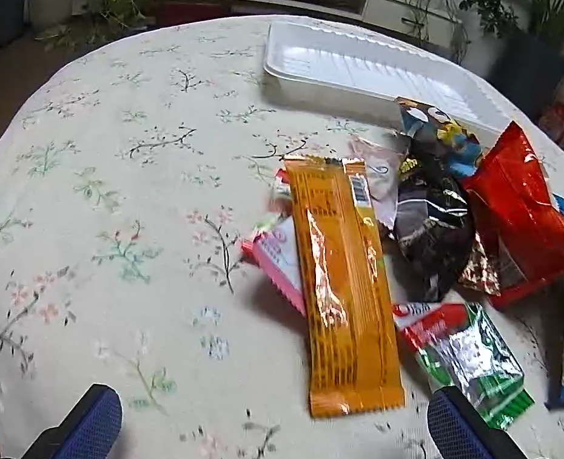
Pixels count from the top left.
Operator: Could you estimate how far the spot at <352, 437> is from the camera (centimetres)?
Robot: 12.4 cm
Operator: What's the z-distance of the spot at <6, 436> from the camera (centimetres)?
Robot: 10.7 cm
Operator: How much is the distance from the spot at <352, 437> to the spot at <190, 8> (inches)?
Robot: 84.5 in
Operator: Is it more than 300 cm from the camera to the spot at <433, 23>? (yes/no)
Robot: No
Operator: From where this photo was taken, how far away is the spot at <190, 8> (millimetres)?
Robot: 1752 mm
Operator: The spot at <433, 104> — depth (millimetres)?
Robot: 385 mm
